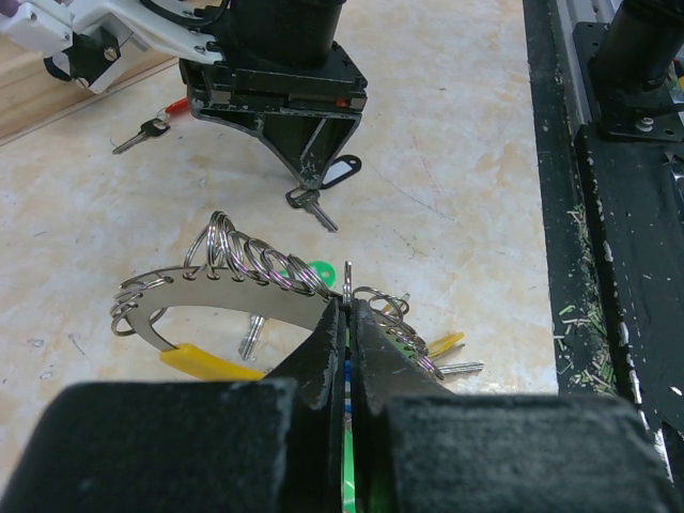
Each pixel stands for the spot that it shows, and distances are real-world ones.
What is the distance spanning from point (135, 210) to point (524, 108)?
0.350 meters

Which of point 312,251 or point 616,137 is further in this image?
point 616,137

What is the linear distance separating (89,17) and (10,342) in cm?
19.6

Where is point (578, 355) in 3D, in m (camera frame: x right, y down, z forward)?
(0.148, 0.063, 0.266)

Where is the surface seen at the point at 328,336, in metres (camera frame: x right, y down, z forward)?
(-0.005, 0.020, 0.108)

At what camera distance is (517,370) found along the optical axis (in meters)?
0.244

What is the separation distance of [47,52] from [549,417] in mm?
242

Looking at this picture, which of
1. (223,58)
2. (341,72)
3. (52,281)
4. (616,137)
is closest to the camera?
(223,58)

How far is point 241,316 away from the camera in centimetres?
26.3

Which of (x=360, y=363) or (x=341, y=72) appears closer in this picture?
(x=360, y=363)

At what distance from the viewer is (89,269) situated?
0.283 m

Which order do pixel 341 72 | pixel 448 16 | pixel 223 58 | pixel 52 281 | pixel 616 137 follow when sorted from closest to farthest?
pixel 223 58 → pixel 341 72 → pixel 52 281 → pixel 616 137 → pixel 448 16

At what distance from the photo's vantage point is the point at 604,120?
362 millimetres

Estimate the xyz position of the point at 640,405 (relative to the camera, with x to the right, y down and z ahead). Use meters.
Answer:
(0.163, 0.083, 0.230)

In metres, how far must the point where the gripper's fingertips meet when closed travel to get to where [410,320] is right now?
0.121

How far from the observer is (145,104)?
0.391m

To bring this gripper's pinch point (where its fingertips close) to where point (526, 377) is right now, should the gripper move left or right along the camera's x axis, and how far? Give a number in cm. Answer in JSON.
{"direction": "right", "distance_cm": 10.3}

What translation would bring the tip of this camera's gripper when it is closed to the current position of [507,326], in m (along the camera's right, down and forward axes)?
(0.099, 0.024, 0.110)

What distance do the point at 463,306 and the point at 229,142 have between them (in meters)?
0.237

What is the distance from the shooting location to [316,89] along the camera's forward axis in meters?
0.226

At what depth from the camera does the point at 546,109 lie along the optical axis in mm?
412

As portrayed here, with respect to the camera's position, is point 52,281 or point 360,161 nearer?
point 52,281

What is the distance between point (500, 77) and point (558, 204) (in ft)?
0.524

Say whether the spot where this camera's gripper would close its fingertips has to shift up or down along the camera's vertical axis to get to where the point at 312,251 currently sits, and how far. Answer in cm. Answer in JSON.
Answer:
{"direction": "up", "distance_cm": 2.3}

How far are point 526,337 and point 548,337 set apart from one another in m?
0.014

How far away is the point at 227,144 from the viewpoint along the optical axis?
35.7 cm

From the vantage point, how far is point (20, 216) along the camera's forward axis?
310 millimetres
